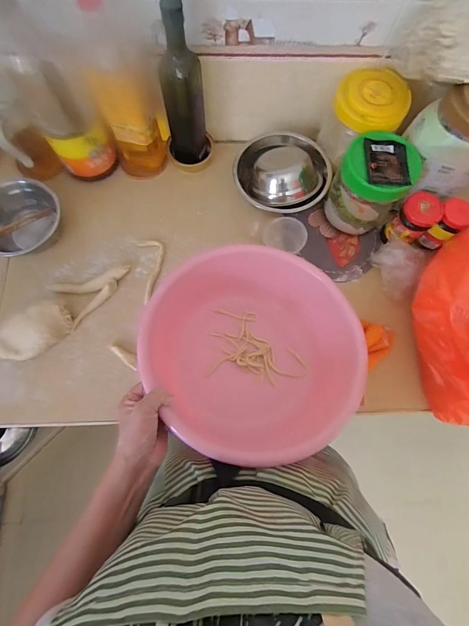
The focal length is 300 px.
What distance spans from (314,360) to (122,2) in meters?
0.61

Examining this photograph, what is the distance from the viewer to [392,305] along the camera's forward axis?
1.825 feet

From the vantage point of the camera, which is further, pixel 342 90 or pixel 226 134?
pixel 226 134

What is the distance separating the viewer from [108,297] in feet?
1.86

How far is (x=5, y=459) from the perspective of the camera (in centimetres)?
114.1

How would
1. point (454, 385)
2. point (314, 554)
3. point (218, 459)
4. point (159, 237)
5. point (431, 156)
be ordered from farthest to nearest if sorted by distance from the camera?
point (159, 237), point (431, 156), point (454, 385), point (218, 459), point (314, 554)

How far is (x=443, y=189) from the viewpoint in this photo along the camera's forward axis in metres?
0.53

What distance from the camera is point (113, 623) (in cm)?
18.2

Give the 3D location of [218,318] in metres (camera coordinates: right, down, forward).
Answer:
(-0.028, 0.010, 0.516)

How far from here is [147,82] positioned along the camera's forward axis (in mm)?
505

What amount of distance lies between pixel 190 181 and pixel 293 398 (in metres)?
0.50

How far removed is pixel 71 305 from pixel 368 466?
1217 mm

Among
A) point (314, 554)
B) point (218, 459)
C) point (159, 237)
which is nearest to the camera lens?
point (314, 554)

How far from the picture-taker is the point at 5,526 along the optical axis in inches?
43.36

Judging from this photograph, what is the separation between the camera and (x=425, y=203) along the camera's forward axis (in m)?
0.52

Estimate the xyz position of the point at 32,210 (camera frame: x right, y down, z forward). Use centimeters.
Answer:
(-39.8, -20.1, 58.9)

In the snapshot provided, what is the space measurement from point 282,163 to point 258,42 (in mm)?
185

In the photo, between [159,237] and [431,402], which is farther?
[159,237]

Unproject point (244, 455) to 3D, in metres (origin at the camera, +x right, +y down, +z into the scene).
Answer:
(0.012, 0.172, 0.361)

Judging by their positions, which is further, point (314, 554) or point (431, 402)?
point (431, 402)

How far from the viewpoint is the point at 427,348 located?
455 mm

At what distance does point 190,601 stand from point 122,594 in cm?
5.0

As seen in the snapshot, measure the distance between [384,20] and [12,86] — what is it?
2.065 ft
